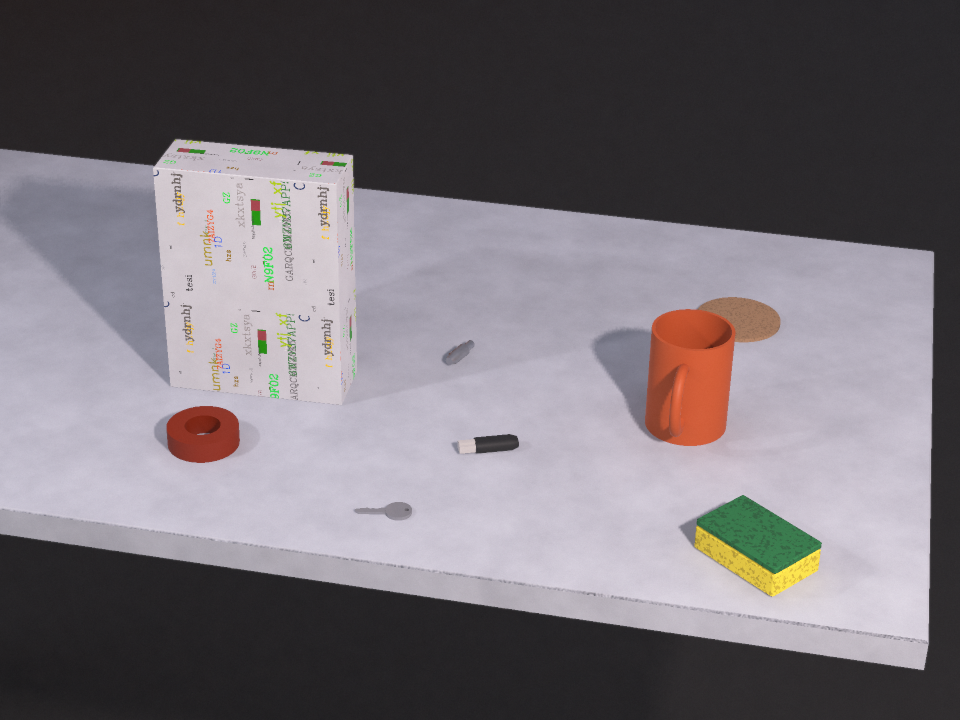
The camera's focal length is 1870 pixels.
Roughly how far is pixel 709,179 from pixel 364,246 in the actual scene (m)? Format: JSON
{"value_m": 2.13}

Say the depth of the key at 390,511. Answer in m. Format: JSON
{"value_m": 1.59}

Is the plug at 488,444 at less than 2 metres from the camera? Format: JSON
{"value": true}

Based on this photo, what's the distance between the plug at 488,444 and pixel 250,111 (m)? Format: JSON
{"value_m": 2.77}

